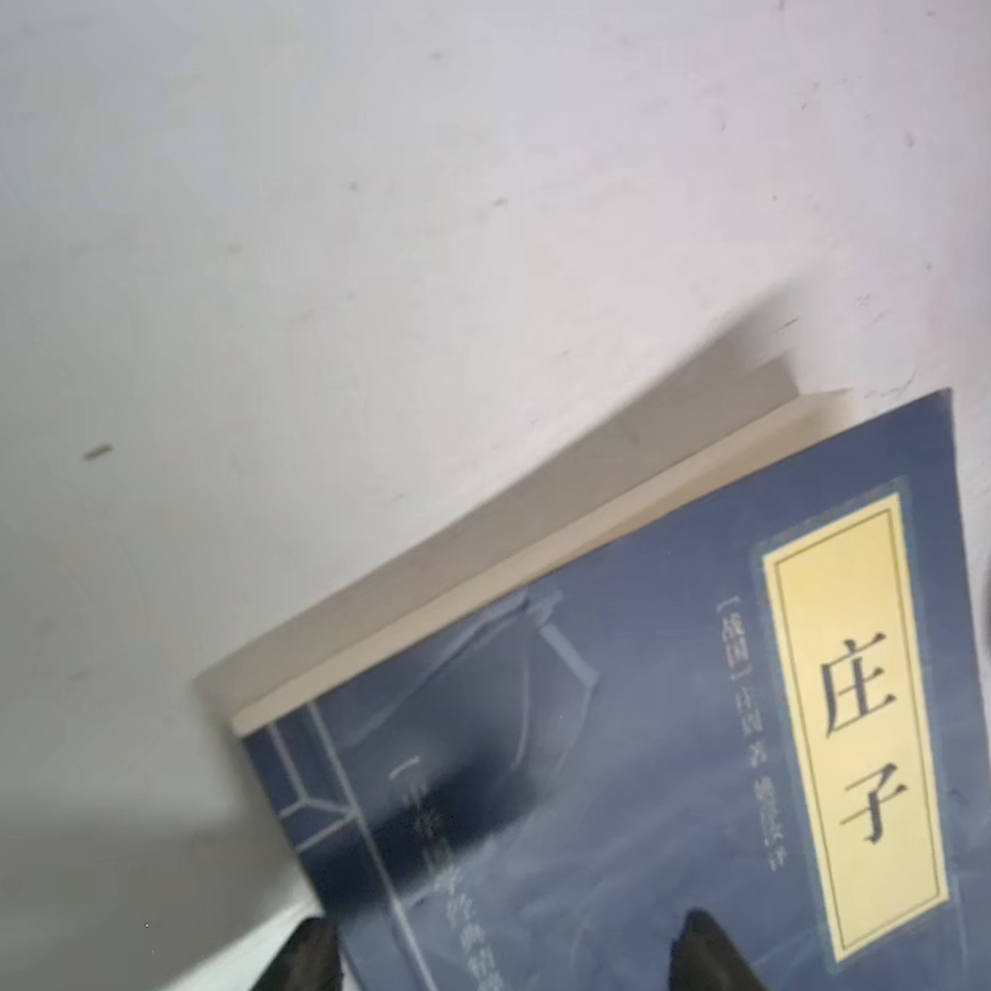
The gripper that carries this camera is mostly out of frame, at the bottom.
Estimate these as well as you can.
[request] left or right to line up w/ the book @ x=671, y=717?
[reply] right
[request] Could you estimate how far the yellow title label @ x=836, y=575 is from the fingertips of the gripper? Round it.
[reply] approx. 8 centimetres
[request] What advance is still needed to bring the fingertips level with the book @ x=671, y=717? Round it.
[reply] approx. 3 centimetres
